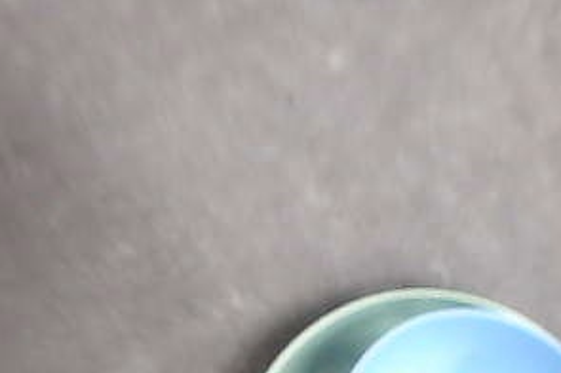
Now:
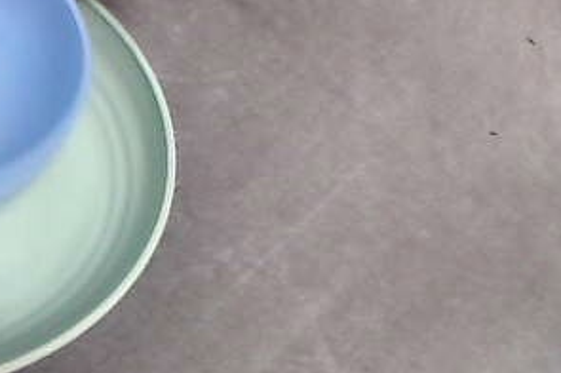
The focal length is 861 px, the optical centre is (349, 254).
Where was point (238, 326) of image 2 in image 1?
out of view
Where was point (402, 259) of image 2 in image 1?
out of view
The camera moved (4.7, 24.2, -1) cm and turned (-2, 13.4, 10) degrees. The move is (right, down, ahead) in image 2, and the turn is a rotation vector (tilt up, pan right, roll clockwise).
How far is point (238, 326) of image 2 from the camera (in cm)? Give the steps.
Same point in image 1: out of view, so can't triangulate
Depth by eye ≈ 35.5 cm
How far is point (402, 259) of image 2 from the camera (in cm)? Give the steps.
Same point in image 1: out of view, so can't triangulate
Depth by eye ≈ 40.3 cm
